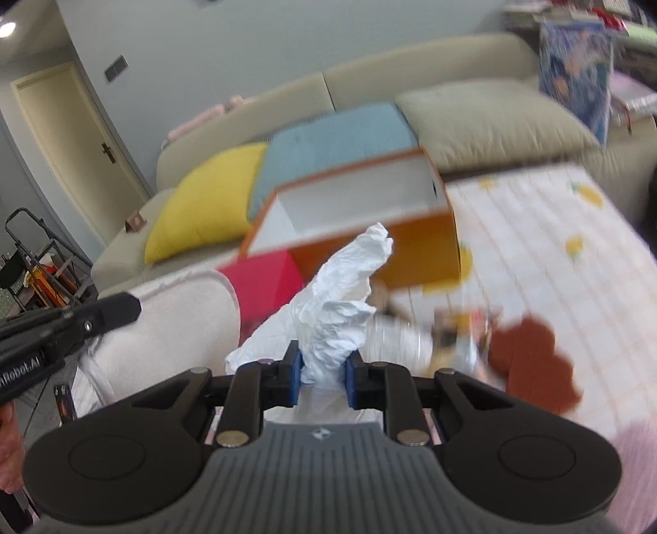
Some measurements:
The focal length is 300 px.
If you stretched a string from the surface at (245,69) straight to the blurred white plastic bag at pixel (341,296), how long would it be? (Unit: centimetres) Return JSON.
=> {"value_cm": 149.0}
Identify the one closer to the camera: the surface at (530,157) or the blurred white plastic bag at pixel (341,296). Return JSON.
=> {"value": "blurred white plastic bag at pixel (341,296)"}
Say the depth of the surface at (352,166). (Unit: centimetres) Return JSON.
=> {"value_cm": 51.6}
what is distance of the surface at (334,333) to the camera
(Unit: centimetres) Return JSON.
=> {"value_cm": 12.4}
